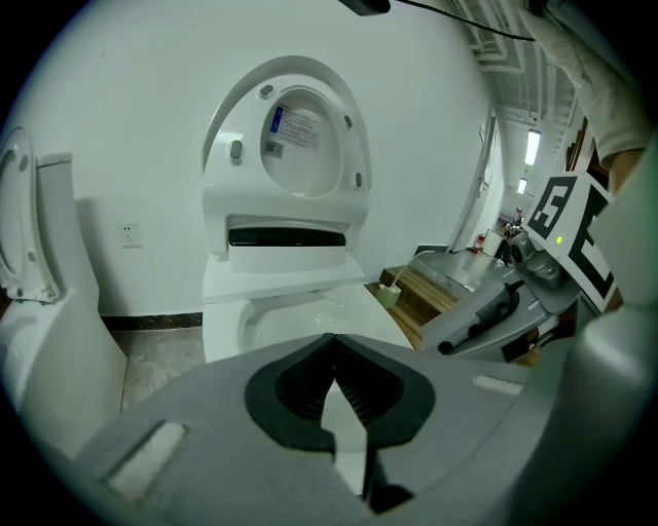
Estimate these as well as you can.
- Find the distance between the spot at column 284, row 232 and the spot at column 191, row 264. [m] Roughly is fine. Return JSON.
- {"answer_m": 0.41}
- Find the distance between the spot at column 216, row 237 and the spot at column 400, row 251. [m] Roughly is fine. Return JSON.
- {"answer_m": 1.09}
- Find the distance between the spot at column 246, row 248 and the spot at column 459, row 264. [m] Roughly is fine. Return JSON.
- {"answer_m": 1.98}
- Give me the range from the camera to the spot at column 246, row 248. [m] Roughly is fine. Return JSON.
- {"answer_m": 0.29}
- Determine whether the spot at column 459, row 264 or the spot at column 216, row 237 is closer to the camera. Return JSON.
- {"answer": "spot at column 216, row 237"}
